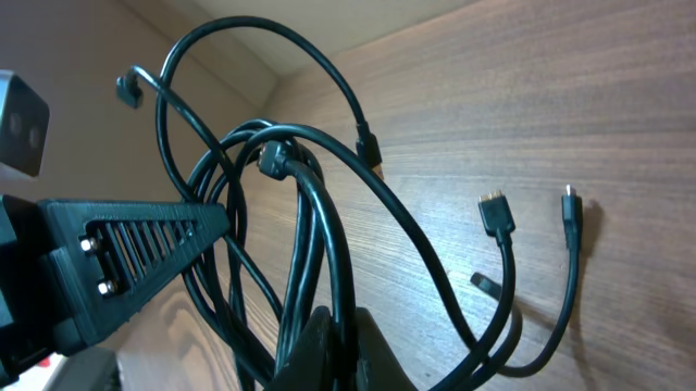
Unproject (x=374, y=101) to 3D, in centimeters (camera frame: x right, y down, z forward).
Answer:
(4.7, -14.4, 54.5)

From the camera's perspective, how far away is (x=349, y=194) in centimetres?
46.8

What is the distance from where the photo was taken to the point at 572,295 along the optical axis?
228 millimetres

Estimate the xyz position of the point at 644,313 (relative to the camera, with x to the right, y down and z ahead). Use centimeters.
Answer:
(17.6, 7.0, 20.5)

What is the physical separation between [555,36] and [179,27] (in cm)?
77.9

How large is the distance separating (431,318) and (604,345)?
0.400ft

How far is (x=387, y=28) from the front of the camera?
61.8 centimetres

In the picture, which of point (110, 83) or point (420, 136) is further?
point (110, 83)

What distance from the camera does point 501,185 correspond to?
0.32 metres

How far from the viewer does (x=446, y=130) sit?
1.316 ft

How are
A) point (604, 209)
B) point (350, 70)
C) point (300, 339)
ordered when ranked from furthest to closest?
point (350, 70)
point (604, 209)
point (300, 339)

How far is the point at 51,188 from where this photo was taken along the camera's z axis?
711mm

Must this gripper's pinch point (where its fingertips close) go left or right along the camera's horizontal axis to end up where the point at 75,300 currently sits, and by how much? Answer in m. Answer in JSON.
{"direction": "left", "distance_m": 0.111}

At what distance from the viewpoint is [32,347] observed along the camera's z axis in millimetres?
137

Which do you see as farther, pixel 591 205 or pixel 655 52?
pixel 655 52

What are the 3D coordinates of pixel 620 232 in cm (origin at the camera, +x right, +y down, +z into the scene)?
(18.5, 2.6, 23.3)

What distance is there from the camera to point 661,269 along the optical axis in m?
0.21

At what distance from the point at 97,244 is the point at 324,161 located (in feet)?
1.38

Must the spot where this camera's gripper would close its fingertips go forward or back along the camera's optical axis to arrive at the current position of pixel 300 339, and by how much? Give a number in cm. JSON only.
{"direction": "back", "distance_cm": 2.3}

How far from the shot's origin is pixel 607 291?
22.3 cm

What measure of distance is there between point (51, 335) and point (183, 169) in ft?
2.50

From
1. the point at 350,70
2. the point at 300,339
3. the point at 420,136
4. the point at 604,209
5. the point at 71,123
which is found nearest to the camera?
the point at 300,339

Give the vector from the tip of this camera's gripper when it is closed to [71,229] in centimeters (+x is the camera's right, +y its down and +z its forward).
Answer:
(-11.8, -2.0, 5.6)

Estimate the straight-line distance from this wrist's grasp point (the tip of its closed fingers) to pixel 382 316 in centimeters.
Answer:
25.6

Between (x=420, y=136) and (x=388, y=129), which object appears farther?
(x=388, y=129)

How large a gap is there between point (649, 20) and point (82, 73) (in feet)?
2.98

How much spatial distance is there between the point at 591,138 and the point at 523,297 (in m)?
0.14
